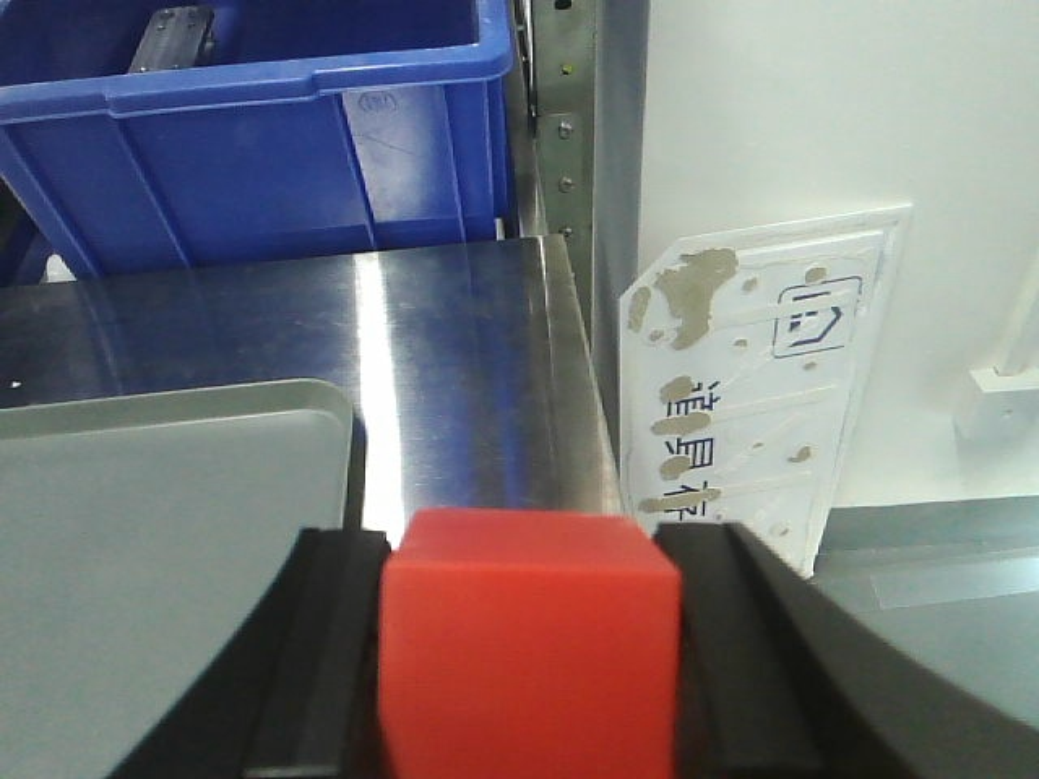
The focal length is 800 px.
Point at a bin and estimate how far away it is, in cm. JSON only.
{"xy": [262, 146], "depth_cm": 50.6}
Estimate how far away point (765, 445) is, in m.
1.048
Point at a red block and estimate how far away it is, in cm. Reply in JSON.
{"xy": [528, 666], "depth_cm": 8.6}
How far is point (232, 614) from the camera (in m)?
0.353
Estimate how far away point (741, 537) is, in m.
0.102
